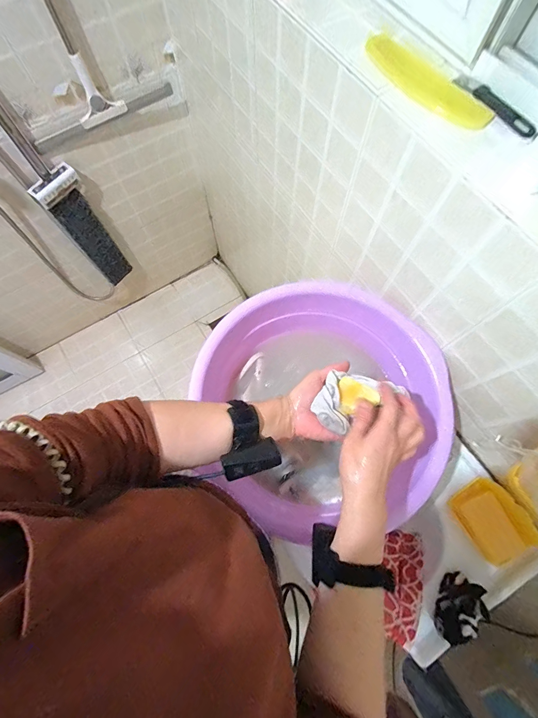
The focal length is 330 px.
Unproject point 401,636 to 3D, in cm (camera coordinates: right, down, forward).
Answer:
(22.9, 48.0, 57.6)

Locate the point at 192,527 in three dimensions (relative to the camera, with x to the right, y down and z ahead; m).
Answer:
(-0.072, 0.158, 0.312)

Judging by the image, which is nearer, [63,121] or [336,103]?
[336,103]

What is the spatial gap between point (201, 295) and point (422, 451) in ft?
4.031

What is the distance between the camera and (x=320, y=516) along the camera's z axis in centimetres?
52.8

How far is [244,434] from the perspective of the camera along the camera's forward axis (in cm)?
42.4

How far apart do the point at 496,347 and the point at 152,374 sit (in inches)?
51.80

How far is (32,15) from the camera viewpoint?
65.3 cm

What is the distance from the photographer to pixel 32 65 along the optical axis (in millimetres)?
719

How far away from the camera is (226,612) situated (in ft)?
0.888

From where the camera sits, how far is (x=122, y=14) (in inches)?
28.91

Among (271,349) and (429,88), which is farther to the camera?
(271,349)

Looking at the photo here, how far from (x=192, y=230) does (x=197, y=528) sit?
1.258 m

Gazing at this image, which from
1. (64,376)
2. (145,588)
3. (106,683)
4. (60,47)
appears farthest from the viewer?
(64,376)

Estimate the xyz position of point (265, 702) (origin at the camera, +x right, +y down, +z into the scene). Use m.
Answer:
(-0.003, 0.240, 0.232)

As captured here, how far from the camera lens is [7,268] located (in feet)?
3.486

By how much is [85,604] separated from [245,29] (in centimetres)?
80.5

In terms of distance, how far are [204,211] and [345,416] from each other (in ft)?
3.671

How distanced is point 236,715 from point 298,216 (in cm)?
78.0

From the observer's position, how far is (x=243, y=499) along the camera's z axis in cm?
54.9

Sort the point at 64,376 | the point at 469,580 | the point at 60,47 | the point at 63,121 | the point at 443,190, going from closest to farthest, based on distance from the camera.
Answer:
the point at 443,190
the point at 469,580
the point at 60,47
the point at 63,121
the point at 64,376

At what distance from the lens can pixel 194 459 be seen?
0.398 metres
